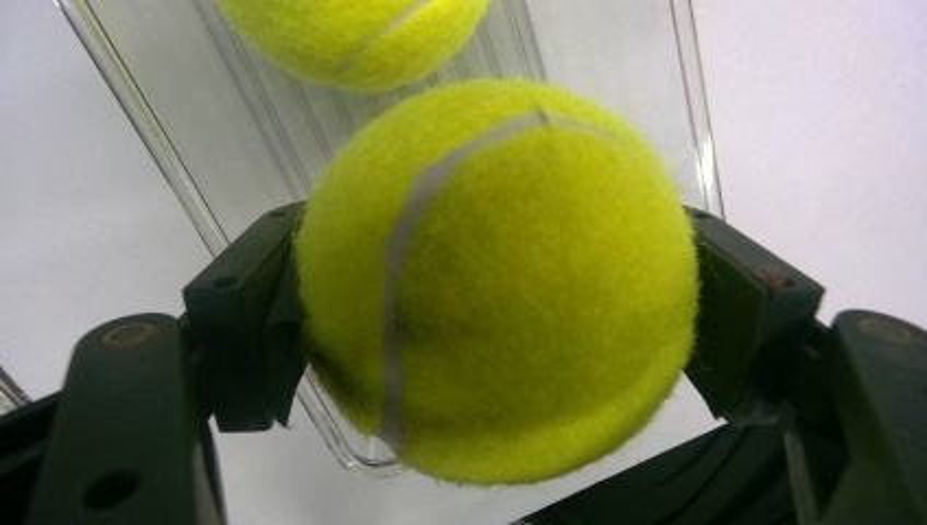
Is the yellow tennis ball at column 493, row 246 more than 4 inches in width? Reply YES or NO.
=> NO
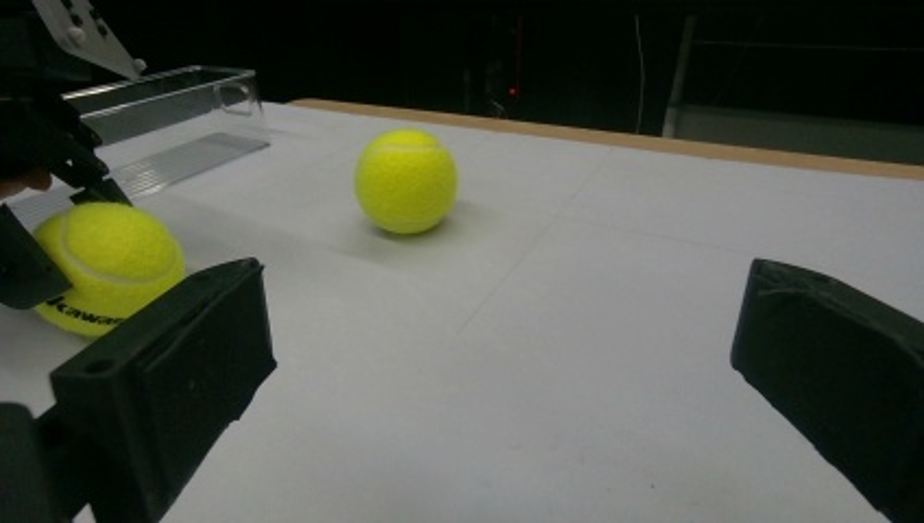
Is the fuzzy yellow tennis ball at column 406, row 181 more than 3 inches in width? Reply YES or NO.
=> NO
